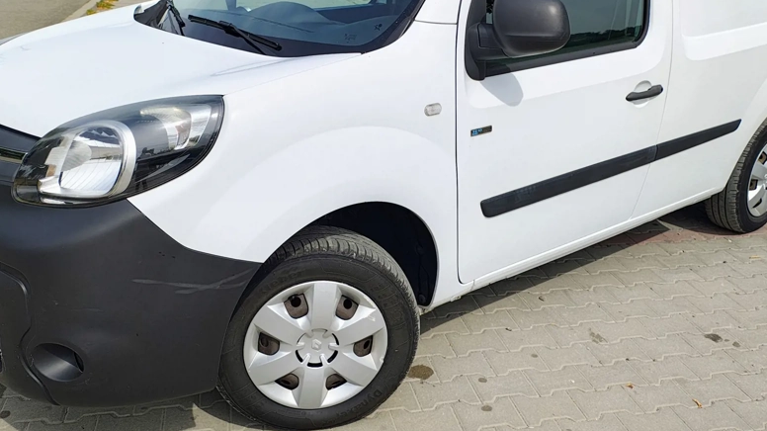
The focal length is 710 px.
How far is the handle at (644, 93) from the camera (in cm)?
266.3
